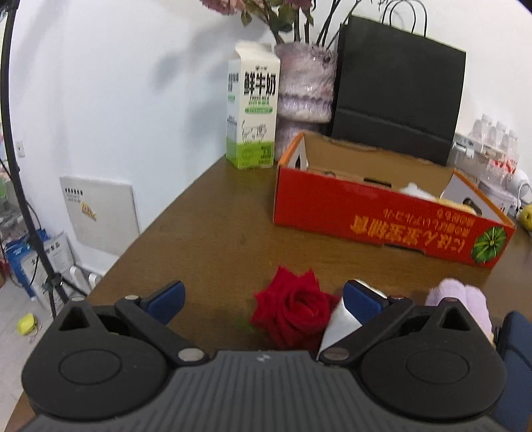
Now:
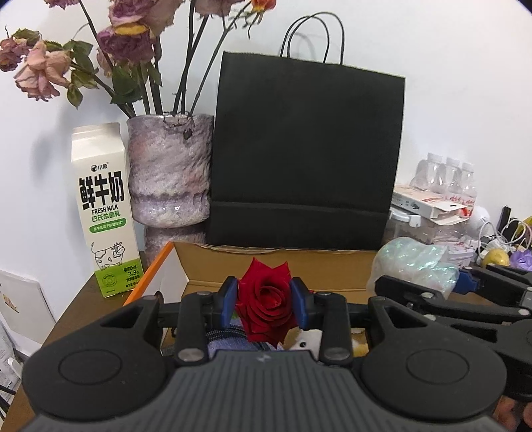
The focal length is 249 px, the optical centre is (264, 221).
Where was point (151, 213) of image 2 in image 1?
[293, 107]
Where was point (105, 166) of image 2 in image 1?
[265, 68]
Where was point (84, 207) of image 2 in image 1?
[245, 93]
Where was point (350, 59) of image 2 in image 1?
[430, 34]
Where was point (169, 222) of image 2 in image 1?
[305, 117]
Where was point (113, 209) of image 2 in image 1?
[265, 100]
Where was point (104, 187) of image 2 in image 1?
[262, 82]
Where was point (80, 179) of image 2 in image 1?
[246, 73]
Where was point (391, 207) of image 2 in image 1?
[454, 140]
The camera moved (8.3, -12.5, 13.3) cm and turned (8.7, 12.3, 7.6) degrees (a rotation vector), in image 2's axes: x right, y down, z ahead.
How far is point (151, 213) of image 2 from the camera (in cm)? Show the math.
In image 1: (293, 107)
Lens distortion: too large to triangulate
Depth by eye ≈ 29.7 cm
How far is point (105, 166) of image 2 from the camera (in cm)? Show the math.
In image 1: (265, 68)
Lens distortion: too large to triangulate
Depth by eye ≈ 24.8 cm
